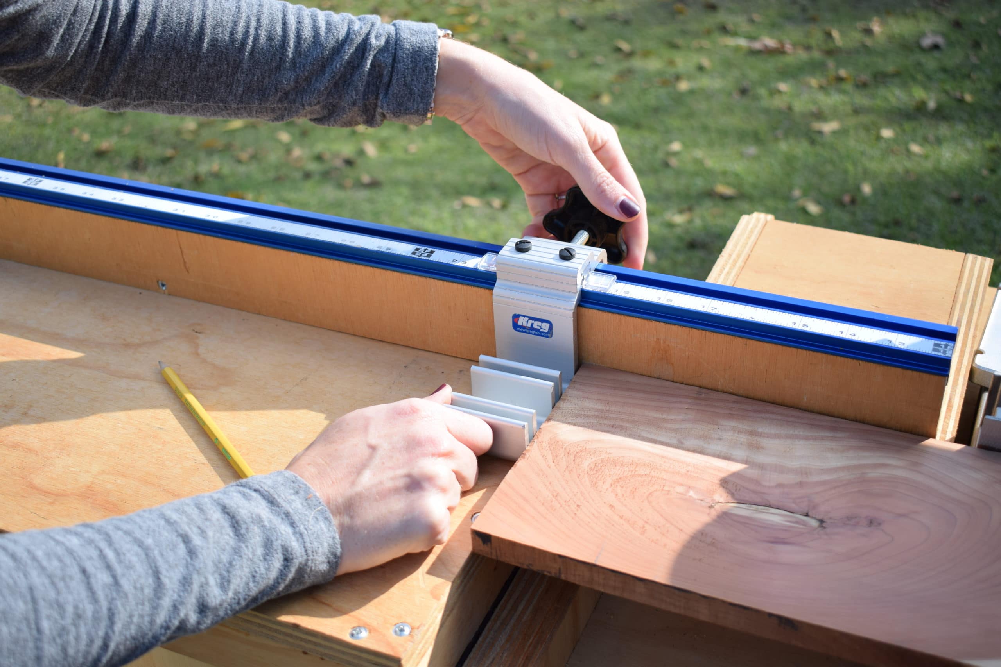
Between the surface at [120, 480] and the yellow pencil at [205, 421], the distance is 7 cm.
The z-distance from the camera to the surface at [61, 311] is 101 cm.
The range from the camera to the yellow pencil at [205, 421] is 87 cm.
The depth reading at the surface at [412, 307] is 94 cm.
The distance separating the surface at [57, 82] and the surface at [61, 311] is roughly 19 cm.
